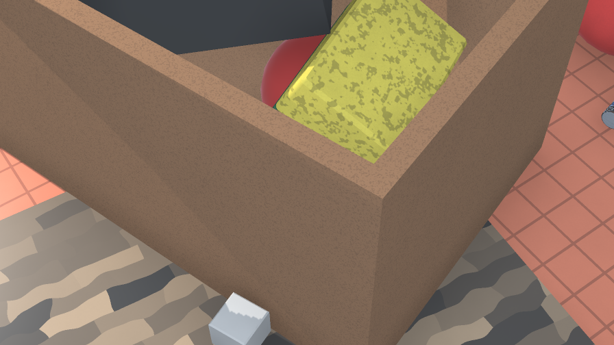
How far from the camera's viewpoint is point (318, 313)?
42.7 centimetres

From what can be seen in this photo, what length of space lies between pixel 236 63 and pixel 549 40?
9.33 inches

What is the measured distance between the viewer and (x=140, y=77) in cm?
37.7

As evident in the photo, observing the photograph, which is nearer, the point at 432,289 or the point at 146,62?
the point at 146,62

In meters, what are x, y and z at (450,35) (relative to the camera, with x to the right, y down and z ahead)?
(0.078, -0.074, 0.478)

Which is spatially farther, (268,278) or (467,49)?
(467,49)

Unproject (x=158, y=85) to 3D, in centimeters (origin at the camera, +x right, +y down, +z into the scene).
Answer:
(-6.2, -3.7, 37.1)

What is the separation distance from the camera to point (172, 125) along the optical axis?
389 millimetres

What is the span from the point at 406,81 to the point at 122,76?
5.77 inches

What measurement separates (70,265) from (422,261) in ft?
0.677

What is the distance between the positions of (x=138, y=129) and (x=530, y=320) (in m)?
0.235

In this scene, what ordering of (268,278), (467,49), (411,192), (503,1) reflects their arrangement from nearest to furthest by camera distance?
1. (411,192)
2. (268,278)
3. (503,1)
4. (467,49)

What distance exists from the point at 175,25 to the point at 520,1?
178 millimetres

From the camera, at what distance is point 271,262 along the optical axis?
42.2 cm

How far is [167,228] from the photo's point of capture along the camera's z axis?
1.560ft

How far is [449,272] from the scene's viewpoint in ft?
1.643

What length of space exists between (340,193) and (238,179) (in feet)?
0.204

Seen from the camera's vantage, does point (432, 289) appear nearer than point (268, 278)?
No

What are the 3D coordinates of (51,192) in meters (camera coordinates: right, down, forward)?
(-0.157, 0.012, 0.541)

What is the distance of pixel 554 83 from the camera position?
49.1 centimetres

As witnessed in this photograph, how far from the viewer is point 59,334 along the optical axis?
1.572 ft

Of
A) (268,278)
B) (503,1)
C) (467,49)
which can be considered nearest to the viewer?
(268,278)

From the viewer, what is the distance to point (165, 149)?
41.0 cm
